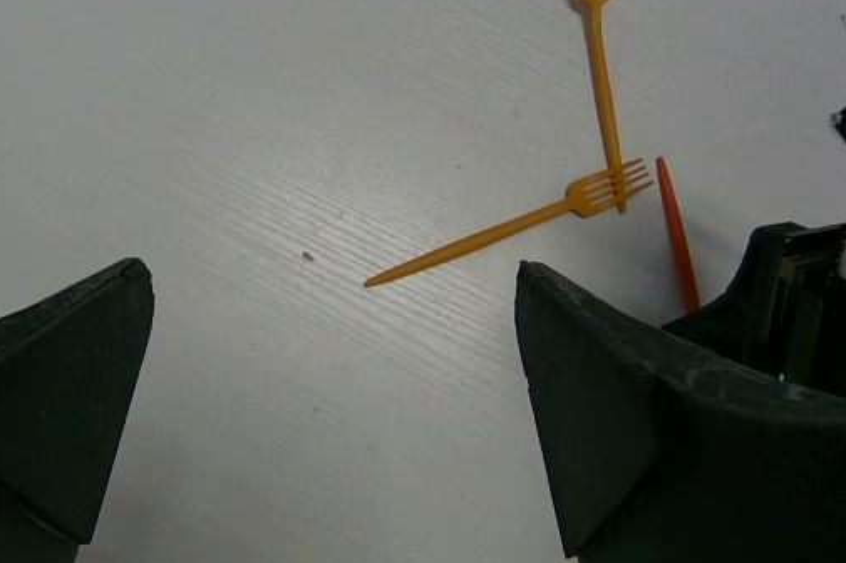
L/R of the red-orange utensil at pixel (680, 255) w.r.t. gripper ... Right
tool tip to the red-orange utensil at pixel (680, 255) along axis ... 0.142m
